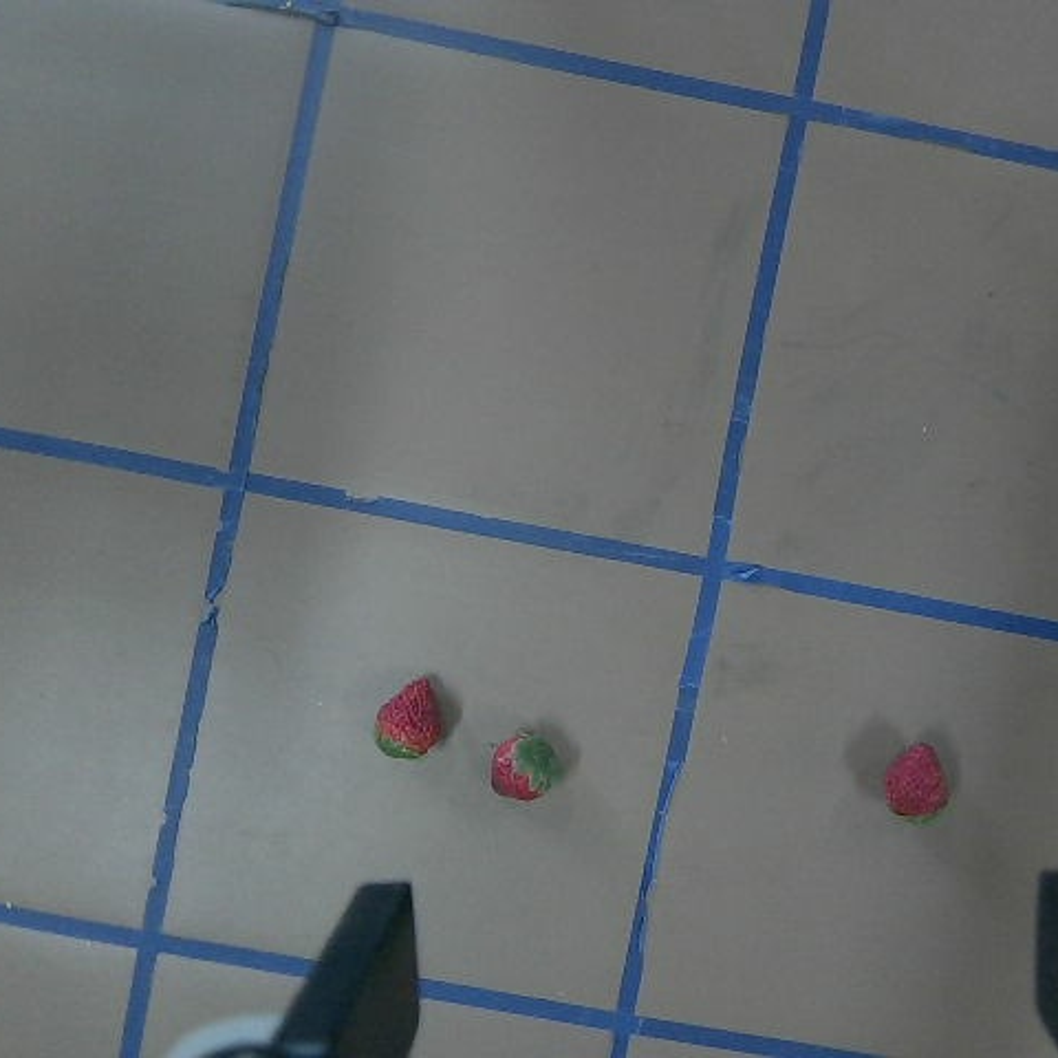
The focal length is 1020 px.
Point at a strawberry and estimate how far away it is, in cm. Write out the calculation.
Pixel: (406, 726)
Edge pixels: (375, 739), (436, 708)
Apparent size = √((436 - 375)² + (739 - 708)²) = 68 px
Actual size ≈ 3.2 cm
Distance from the camera = focal length · actual size / apparent size = 1020 · 3.2 / 68 = 48.0 cm
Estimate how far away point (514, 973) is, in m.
0.52
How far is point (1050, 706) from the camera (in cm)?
53.0
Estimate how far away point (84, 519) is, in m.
0.51
